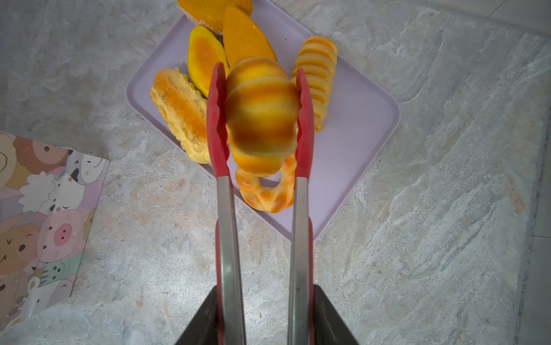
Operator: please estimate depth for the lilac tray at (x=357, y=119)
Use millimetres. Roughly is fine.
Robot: Approximately 313 mm
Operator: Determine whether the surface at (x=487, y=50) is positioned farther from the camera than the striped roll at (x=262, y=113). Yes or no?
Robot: Yes
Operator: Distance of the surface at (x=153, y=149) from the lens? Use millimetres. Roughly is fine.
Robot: Approximately 316 mm
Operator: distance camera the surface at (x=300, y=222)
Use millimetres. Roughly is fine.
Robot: Approximately 90 mm
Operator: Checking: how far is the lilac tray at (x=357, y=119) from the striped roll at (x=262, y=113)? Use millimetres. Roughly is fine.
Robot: Approximately 250 mm
